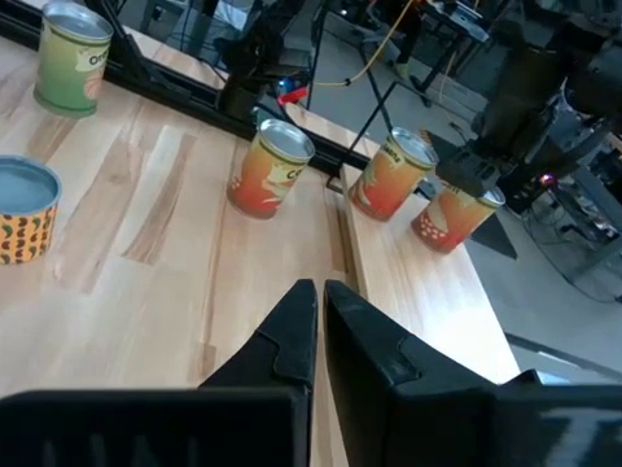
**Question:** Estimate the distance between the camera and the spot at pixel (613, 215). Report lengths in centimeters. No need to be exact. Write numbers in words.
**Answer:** two hundred seventy-five centimetres

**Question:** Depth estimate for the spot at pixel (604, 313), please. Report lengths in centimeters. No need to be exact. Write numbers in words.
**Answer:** two hundred eighty-three centimetres

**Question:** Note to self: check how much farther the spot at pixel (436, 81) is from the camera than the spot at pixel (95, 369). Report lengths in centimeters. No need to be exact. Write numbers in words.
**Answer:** four hundred fourteen centimetres

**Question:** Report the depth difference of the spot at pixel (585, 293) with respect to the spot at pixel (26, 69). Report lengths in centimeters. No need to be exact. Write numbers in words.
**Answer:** two hundred forty centimetres

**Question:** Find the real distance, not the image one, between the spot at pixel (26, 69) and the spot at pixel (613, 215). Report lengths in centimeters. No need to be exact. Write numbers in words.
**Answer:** three hundred nineteen centimetres

